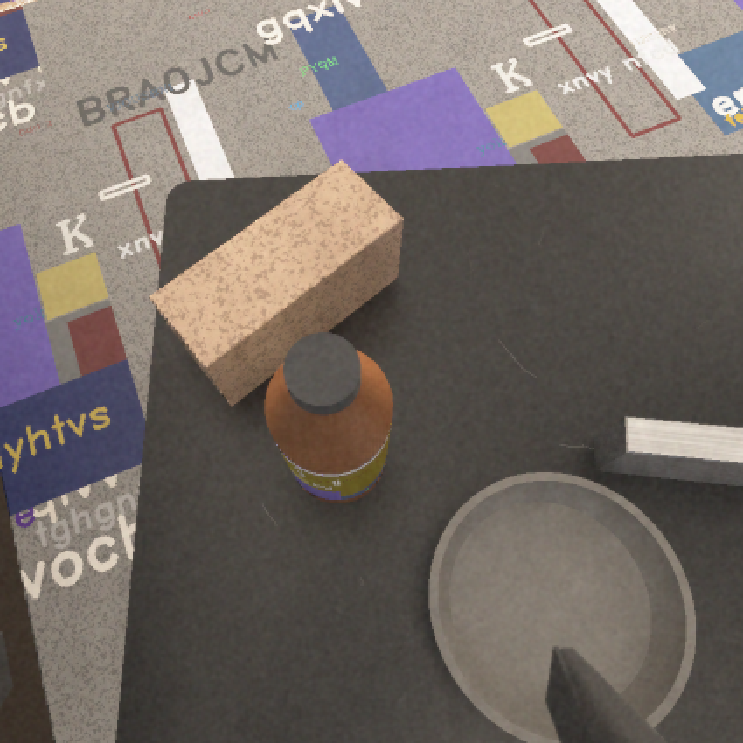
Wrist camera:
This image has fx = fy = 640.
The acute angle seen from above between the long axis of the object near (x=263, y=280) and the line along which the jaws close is 40°.
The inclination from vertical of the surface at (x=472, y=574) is 90°.
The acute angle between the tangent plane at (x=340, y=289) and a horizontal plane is 90°.
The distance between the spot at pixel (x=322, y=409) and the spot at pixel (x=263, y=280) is 130 millimeters.
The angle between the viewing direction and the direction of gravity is 19°.
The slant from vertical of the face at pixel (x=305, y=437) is 27°.
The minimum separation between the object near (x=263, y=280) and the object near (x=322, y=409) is 38 millimeters.
